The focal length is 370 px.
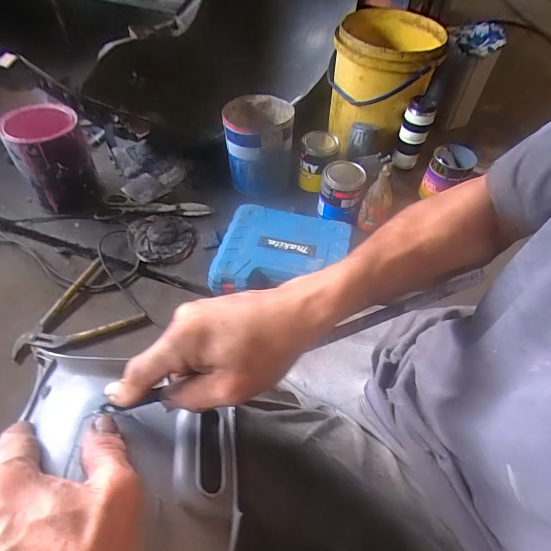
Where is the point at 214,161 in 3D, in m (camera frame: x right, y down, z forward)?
(-0.165, -0.309, 1.001)

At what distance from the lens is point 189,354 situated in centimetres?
21.5

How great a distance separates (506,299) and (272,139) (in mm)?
683

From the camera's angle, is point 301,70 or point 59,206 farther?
point 301,70

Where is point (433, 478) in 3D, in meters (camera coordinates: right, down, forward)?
(0.132, 0.170, 0.310)

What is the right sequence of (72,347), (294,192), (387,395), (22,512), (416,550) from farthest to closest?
(294,192), (72,347), (387,395), (416,550), (22,512)

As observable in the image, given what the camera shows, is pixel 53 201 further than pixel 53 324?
Yes

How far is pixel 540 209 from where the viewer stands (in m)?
0.275

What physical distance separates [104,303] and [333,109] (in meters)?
0.755

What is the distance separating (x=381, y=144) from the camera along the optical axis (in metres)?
0.966

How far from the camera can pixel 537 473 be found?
20.0 cm

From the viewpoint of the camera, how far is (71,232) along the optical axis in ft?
2.869

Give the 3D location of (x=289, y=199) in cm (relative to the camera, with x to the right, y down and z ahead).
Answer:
(3.7, -20.1, 97.9)

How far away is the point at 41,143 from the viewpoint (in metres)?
0.766

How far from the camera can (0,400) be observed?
651mm

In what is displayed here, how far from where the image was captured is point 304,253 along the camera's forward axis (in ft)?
2.518

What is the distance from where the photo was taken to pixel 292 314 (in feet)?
0.755

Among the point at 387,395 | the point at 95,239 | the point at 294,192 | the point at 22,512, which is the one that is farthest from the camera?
the point at 294,192

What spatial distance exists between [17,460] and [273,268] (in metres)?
0.571

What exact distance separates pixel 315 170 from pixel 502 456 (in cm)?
80.0

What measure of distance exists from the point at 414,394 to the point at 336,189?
0.560m

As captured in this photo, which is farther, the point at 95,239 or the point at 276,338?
the point at 95,239

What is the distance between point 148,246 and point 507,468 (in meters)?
0.759
